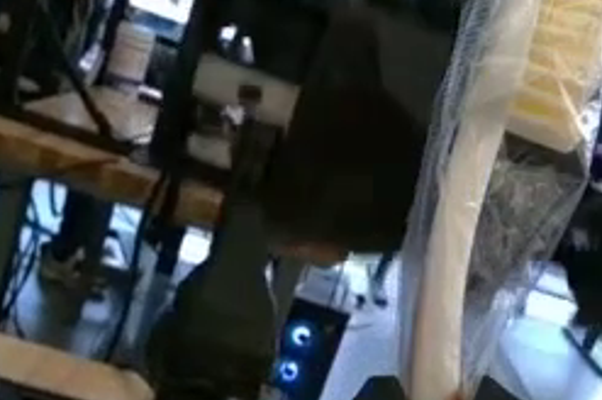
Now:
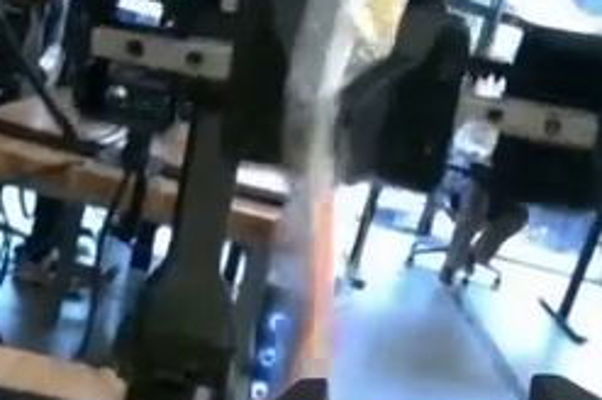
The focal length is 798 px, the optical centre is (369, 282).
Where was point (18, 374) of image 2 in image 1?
[41, 372]
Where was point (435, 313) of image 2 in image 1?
hidden
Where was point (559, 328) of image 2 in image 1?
[582, 359]
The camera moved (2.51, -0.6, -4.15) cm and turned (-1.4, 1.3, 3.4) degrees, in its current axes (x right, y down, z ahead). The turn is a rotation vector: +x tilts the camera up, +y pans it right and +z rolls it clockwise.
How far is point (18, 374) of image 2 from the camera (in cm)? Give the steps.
Same point in image 1: (41, 372)
Lens distortion: small
Without the rotation = (41, 372) rotated by (1.4, -1.3, -3.4) degrees = (26, 373)
Disparity in x = 26 - 18 = 8 px, too small to triangulate
Depth ~ 71.3 cm
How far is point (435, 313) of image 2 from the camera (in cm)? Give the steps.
Same point in image 1: hidden, so can't triangulate
Depth ~ 396.1 cm
